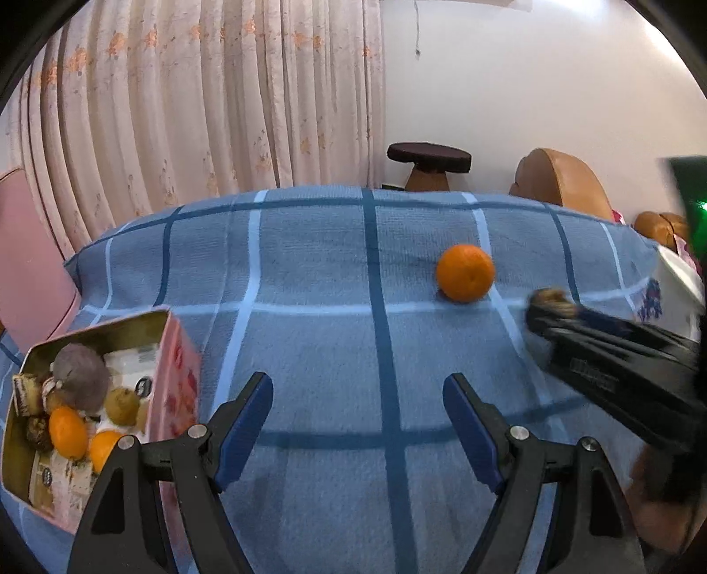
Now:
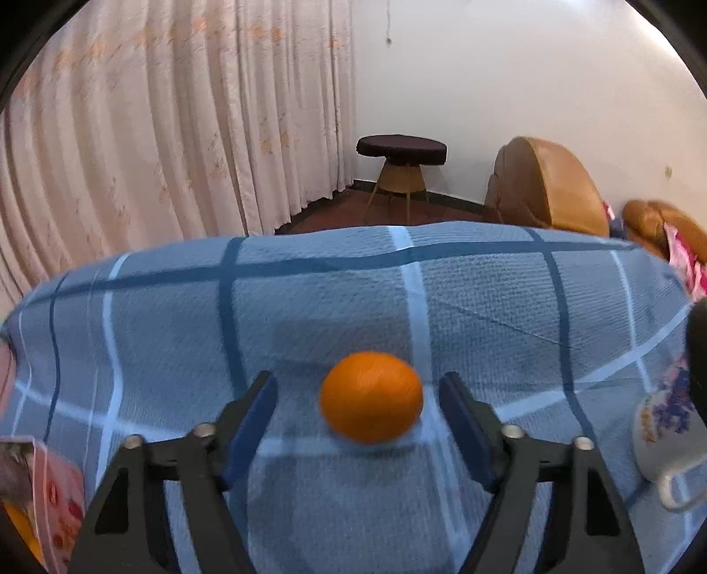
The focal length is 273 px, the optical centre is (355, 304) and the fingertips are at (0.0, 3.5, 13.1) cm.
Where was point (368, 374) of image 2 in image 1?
[467, 251]
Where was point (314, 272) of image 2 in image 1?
[424, 208]
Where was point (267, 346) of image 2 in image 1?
[397, 247]
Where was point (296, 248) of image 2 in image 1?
[409, 196]
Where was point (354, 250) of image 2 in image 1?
[444, 200]
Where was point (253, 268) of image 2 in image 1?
[385, 202]
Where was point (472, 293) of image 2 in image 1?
[512, 229]
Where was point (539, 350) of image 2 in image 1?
[554, 270]
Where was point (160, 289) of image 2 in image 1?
[313, 208]
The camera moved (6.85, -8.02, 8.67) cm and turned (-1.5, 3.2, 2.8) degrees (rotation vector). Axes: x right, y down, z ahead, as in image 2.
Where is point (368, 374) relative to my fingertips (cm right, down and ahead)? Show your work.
In image 1: (467, 251)
Lens distortion: too large to triangulate
Depth by eye ≈ 11.1 cm
Right of the camera = (x - centre x) × depth / focal length = (368 - 355) × 11.1 / 273 = 0.5 cm
Down from the camera = (y - centre y) × depth / focal length = (374 - 304) × 11.1 / 273 = 2.8 cm
Offset = (right, down, depth) - fingertips = (0.5, 2.8, 11.1) - (0.0, 3.5, 13.1) = (0.5, -0.7, -2.0) cm
Between the fingers? maybe
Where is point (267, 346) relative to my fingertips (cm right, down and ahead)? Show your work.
In image 1: (397, 247)
Lens distortion: small
Corrected for the turn = (397, 247) rotated by (1.5, -3.2, -2.8) degrees = (379, 238)
Parallax in x = 379 - 267 = 112 px
Pixels from centre = 379 - 355 = 24 px
Depth = (focal length × move right - pixels from centre × move ahead) / parallax = (273 × 6.85 - 24 × 8.67) / 112 = (1870.05 - 208.08) / 112 = 1661.97 / 112 = 14.8 cm
Right of the camera ≈ -5.1 cm
Down from the camera ≈ 2.4 cm
Offset = (right, down, depth) - fingertips = (-5.1, 2.4, 14.8) - (0.0, 3.5, 13.1) = (-5.1, -1.1, 1.7) cm
Between the fingers? no
